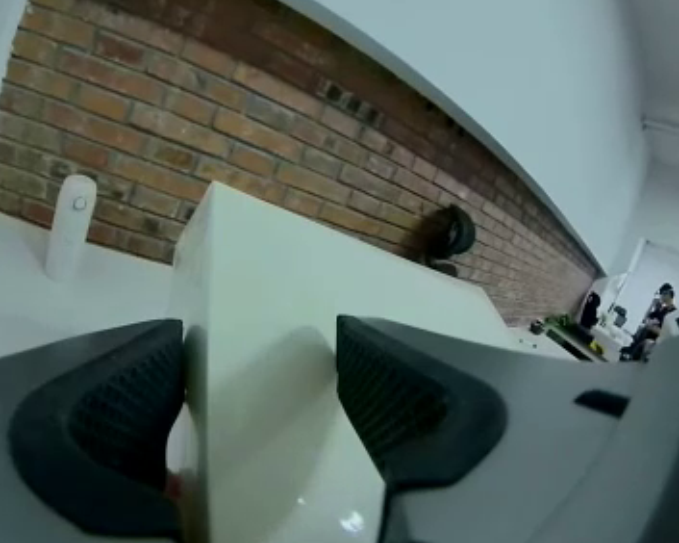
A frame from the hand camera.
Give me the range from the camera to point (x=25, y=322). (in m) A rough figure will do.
0.32m
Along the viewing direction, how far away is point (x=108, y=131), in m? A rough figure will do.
0.44m
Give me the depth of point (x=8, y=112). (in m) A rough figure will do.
0.29m
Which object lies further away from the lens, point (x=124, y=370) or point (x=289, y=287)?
Point (x=289, y=287)
